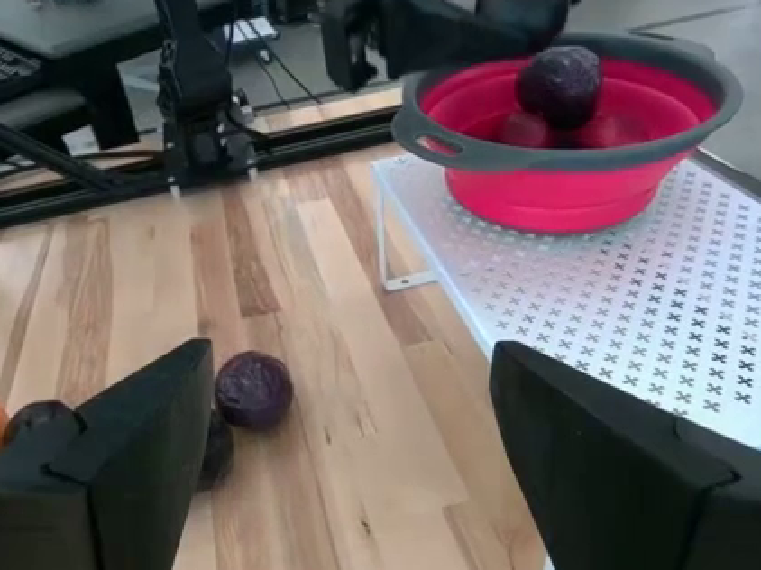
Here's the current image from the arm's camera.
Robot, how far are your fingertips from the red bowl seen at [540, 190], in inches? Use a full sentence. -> The distance from the fingertips to the red bowl seen at [540, 190] is 11.0 inches.
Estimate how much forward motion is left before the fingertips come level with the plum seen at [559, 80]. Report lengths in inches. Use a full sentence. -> The along-axis distance from the fingertips to the plum seen at [559, 80] works out to 13.1 inches.
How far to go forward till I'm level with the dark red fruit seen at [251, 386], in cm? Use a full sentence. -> In the pointing direction, the distance still to close between the jaws and the dark red fruit seen at [251, 386] is 28.5 centimeters.
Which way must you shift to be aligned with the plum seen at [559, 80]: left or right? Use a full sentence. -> Relative to my fingers, the plum seen at [559, 80] is on my right.
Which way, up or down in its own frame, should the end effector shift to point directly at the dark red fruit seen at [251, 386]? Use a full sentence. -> For pointing at the dark red fruit seen at [251, 386], the required vertical shift in the gripper frame is down.
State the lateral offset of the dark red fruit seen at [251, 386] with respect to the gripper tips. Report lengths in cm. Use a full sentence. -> The left-right offset of the dark red fruit seen at [251, 386] with respect to the end effector is 4.6 centimeters to the left.
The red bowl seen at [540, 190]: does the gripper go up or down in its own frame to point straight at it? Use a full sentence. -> In the end effector's frame, pointing straight at the red bowl seen at [540, 190] requires the gripper to move down.
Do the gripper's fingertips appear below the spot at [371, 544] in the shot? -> No.
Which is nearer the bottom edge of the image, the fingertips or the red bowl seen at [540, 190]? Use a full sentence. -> The fingertips are nearer the bottom of the image than the red bowl seen at [540, 190].
